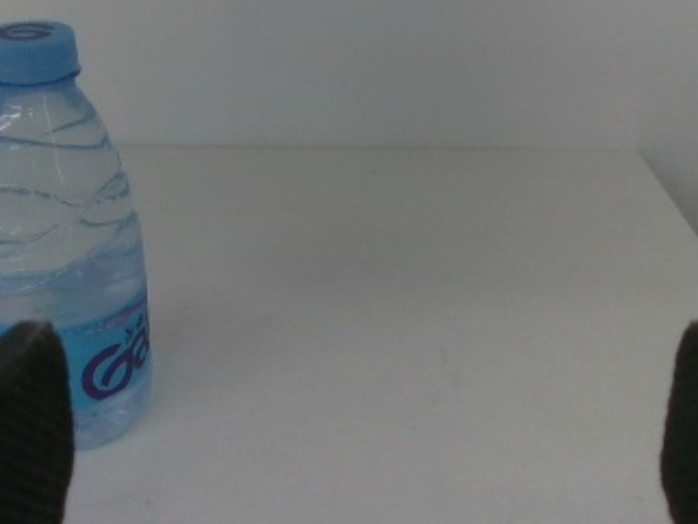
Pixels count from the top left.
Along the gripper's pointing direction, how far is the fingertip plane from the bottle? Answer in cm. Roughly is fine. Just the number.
21
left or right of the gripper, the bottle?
left
